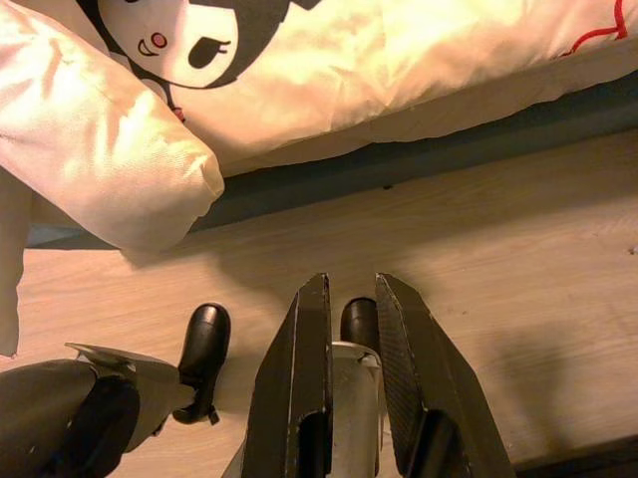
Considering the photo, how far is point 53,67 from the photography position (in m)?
0.152

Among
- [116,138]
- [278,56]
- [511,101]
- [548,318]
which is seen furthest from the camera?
[548,318]

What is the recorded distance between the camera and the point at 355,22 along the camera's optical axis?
25.7cm

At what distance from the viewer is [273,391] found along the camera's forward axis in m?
0.072

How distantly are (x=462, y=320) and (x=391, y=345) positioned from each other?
641 millimetres

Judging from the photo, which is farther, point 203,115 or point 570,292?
point 570,292

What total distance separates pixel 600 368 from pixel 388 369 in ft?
2.449

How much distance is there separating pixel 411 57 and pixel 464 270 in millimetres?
493

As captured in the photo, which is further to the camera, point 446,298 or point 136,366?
point 446,298

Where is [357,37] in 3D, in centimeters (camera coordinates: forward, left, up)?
(25.8, -1.9, 13.0)

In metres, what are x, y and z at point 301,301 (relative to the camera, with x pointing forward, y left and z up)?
(0.094, 0.006, -0.014)

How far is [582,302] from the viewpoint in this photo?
677 mm

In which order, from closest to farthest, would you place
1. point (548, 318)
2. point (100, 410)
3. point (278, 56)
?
point (278, 56) → point (100, 410) → point (548, 318)

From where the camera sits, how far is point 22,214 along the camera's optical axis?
227 mm

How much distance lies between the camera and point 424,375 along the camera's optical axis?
0.237 feet

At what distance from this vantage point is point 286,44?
26.0cm

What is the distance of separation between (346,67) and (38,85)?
17.3 cm

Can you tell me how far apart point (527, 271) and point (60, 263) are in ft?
2.699

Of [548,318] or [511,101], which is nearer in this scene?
[511,101]

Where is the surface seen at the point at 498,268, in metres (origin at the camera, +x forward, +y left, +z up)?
(0.684, -0.288, -0.047)

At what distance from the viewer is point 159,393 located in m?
0.456

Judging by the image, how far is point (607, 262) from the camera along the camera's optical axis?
678 mm

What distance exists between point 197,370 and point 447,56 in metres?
0.619
